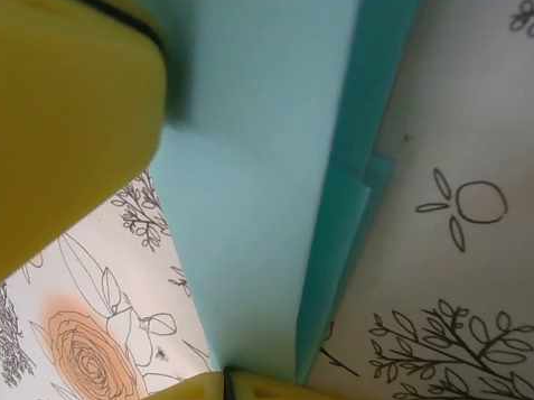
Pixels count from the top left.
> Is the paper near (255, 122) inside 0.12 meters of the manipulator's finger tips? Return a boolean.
True
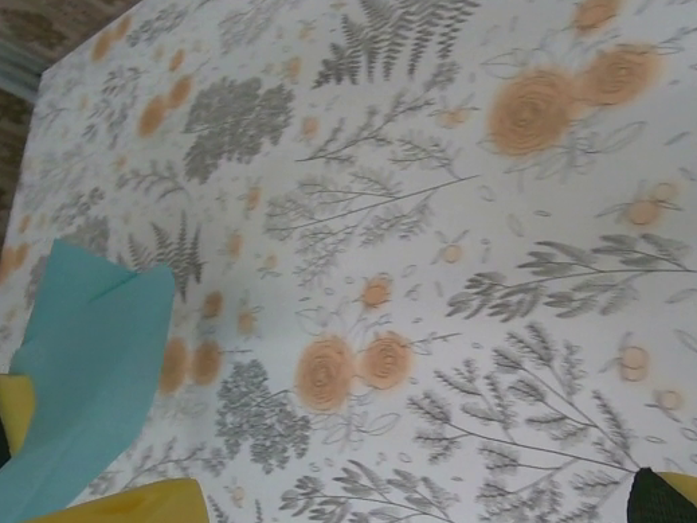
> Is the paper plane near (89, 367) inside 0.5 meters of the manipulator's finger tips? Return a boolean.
True
